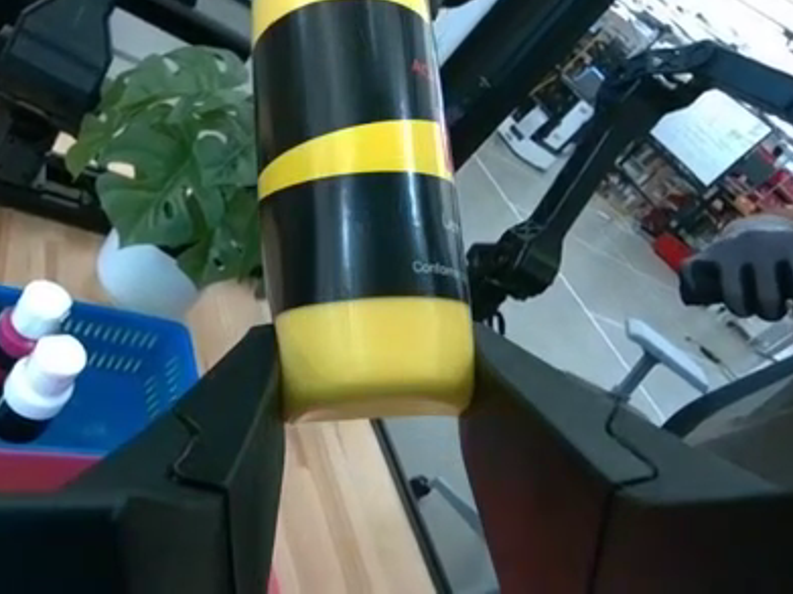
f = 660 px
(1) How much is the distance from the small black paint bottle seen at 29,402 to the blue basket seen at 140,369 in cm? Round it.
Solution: 15 centimetres
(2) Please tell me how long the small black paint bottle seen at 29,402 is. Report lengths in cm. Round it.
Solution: 7 centimetres
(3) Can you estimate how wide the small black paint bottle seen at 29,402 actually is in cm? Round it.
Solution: 3 centimetres
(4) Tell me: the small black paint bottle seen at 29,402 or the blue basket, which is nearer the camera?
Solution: the small black paint bottle
